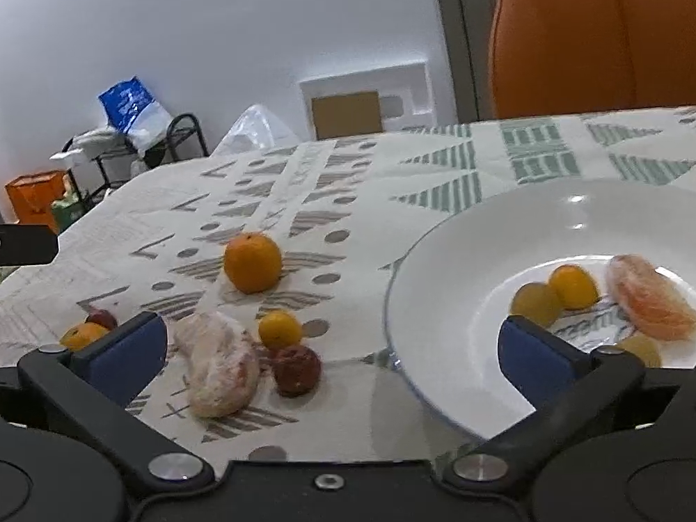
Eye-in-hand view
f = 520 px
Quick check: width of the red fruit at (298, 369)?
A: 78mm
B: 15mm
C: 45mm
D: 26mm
D: 26mm
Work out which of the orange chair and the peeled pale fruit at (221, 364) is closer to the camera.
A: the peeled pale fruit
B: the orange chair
A: the peeled pale fruit
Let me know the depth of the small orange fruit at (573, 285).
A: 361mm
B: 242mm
B: 242mm
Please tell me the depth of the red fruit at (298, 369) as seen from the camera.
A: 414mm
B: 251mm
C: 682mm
B: 251mm
